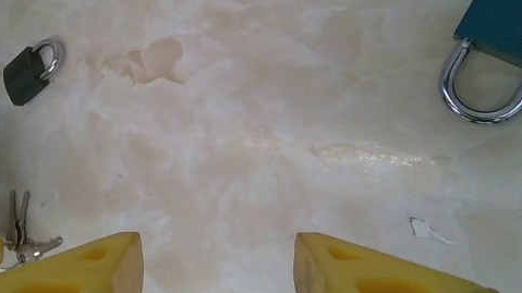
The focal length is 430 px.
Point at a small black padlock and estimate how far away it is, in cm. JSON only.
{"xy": [25, 75], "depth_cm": 29.0}
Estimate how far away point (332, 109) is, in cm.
19.7
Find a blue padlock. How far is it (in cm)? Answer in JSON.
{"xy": [512, 21], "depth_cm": 15.5}
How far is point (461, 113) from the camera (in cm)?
16.4
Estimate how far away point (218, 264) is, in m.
0.21
